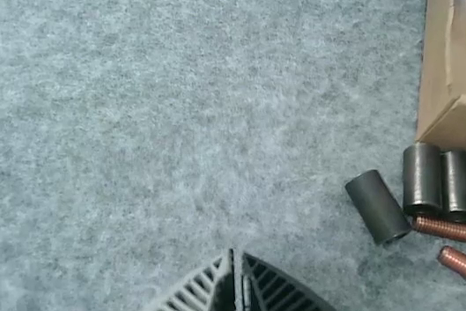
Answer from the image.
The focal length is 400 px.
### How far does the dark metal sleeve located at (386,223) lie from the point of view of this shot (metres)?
0.169 m.

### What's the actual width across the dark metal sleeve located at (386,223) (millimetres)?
16 mm.

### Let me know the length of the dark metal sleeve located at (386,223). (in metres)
0.031 m.

